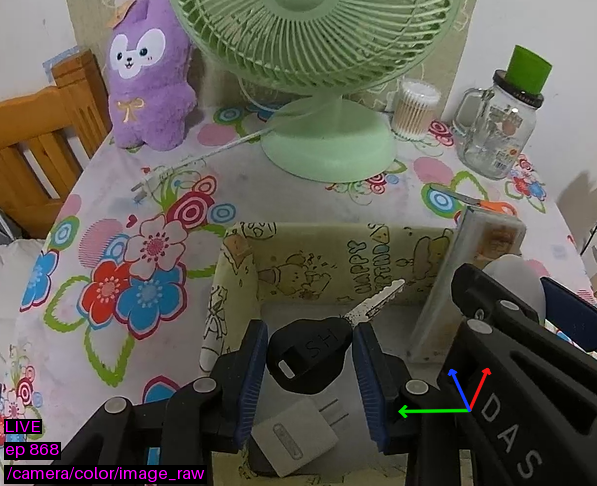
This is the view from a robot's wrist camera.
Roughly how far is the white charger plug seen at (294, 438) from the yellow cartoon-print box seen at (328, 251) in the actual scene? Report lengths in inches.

4.7 inches

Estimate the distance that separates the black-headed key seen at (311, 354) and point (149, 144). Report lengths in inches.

14.5 inches

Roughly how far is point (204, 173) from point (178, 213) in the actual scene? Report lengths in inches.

2.5 inches

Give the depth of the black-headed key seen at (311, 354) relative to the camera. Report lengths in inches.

4.4 inches

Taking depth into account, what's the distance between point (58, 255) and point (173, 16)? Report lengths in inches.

12.3 inches

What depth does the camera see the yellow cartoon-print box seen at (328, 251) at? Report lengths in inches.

7.0 inches

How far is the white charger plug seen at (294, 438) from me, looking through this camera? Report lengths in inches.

6.2 inches

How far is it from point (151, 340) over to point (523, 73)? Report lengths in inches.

18.5 inches

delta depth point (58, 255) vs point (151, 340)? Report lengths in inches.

1.7 inches

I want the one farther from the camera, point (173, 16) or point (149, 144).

point (149, 144)

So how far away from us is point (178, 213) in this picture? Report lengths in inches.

11.9 inches

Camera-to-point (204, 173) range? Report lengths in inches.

13.2 inches

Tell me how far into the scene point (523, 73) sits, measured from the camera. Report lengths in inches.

9.1 inches

